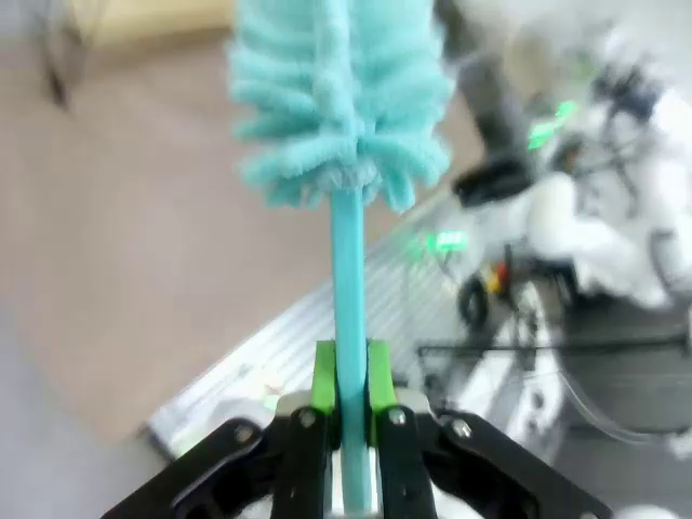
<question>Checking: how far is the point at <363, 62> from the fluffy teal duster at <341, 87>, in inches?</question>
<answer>0.6</answer>
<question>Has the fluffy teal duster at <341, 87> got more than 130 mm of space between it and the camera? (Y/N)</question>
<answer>N</answer>
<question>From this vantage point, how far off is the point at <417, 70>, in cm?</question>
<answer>11.1</answer>
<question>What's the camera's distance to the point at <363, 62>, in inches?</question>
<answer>4.2</answer>
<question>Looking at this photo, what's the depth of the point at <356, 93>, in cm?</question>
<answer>10.8</answer>
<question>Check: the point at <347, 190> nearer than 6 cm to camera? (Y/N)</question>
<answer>N</answer>
